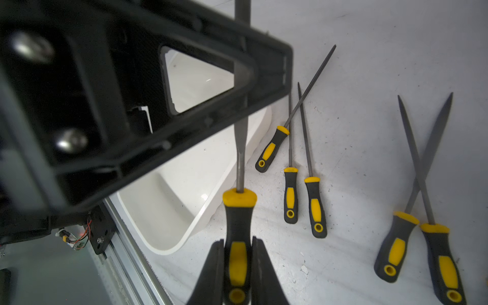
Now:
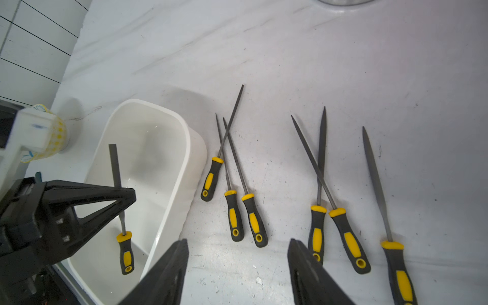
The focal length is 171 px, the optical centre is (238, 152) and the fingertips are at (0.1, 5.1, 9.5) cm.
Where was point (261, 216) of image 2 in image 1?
[323, 204]
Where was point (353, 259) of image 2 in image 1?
[443, 288]
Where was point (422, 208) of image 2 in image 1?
out of view
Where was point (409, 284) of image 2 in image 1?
out of view
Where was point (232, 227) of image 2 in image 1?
[288, 207]
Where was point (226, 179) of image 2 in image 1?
[289, 154]
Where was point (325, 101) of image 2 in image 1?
[454, 86]
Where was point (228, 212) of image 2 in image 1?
[285, 190]
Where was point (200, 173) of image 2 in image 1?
[259, 140]
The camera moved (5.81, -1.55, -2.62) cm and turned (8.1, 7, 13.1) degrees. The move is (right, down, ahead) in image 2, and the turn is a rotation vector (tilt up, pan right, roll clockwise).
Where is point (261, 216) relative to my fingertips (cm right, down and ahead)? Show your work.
In image 1: (323, 204)
Lens distortion: small
Without the rotation = (323, 204) rotated by (-8.1, -7, -13.1) degrees = (314, 209)
Parallax in x = 314 - 261 = 53 px
Pixels from centre = 314 - 238 = 76 px
Depth = (focal length · move right - pixels from centre · move ahead) / parallax = (171 · 5.81 - 76 · (-2.62)) / 53 = (993.51 - (-199.12)) / 53 = 1192.63 / 53 = 22.5 cm
Right of the camera ≈ 3.0 cm
Down from the camera ≈ 7.8 cm
Offset = (right, down, depth) - fingertips = (3.0, 7.8, 22.5) - (0.1, 5.1, 9.5) = (2.9, 2.7, 13.0) cm
Would closing now pinch that exact spot? no
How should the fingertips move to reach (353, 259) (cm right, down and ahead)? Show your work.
In image 1: (443, 288)
Lens distortion: small
Without the rotation = (443, 288) rotated by (-8.1, -7, -13.1) degrees = (441, 260)
Parallax in x = 441 - 353 = 88 px
Pixels from centre = 441 - 238 = 203 px
Depth = (focal length · move right - pixels from centre · move ahead) / parallax = (171 · 5.81 - 203 · (-2.62)) / 88 = (993.51 - (-531.86)) / 88 = 1525.37 / 88 = 17.3 cm
Right of the camera ≈ 11.6 cm
Down from the camera ≈ 10.0 cm
Offset = (right, down, depth) - fingertips = (11.6, 10.0, 17.3) - (0.1, 5.1, 9.5) = (11.5, 4.9, 7.8) cm
Would closing now pinch that exact spot? no
